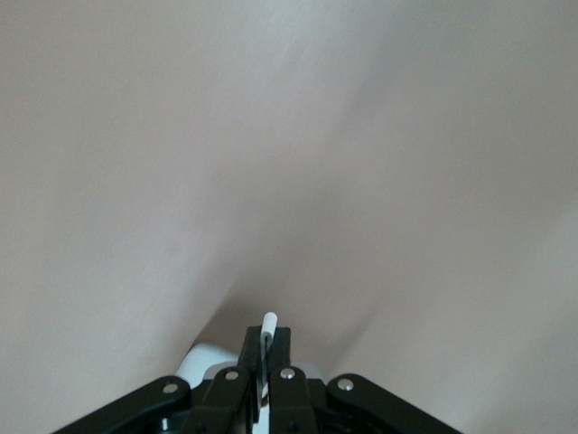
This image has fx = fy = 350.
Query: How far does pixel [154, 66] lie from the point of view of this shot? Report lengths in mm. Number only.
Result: 312
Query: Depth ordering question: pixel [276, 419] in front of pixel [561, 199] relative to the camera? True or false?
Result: true
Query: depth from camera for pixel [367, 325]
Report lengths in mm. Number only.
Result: 400
